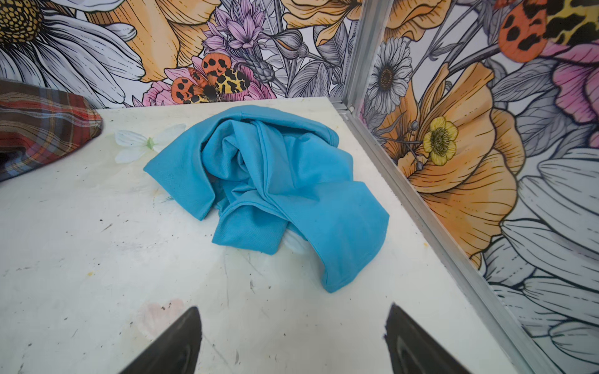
- i need the depth for the cloth near 269,181
- 19.5 cm
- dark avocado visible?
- no
- How far is the point at 299,28 from me, looking through this camera?
- 38.9 cm
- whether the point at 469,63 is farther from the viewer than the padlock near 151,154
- not in the image
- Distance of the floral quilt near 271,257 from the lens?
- floral quilt not visible
